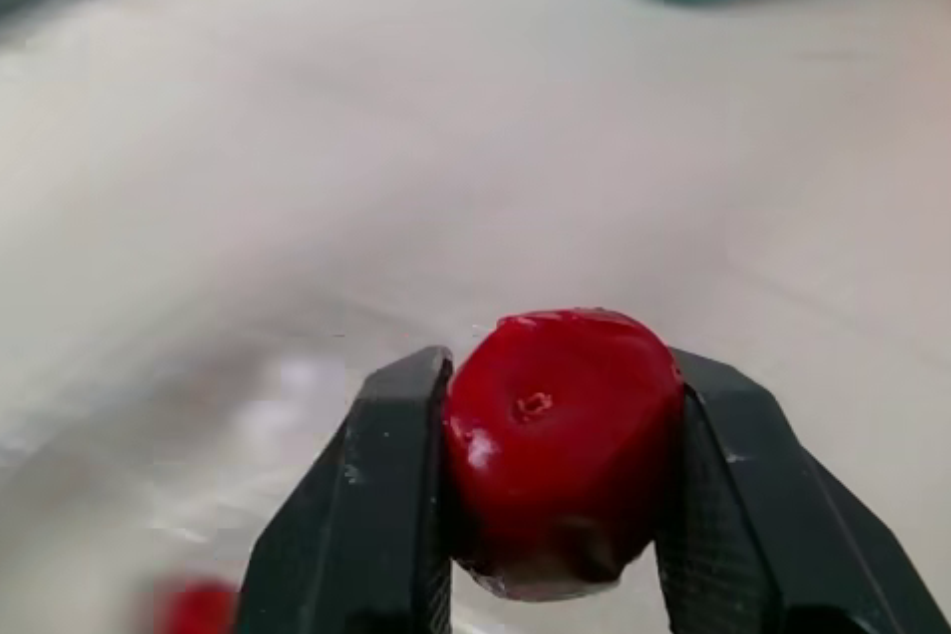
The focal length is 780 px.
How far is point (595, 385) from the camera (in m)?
0.077
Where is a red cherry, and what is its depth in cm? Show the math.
Location: (563, 409)
Edge pixels: (563, 312), (563, 597)
Span in pixels = 597 - 312 = 285 px
Real span ≈ 2.9 cm
Distance from the camera = focal length × real span / span in pixels = 780 × 2.9 / 285 = 7.9 cm
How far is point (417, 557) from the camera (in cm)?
6.0
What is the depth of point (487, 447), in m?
0.074
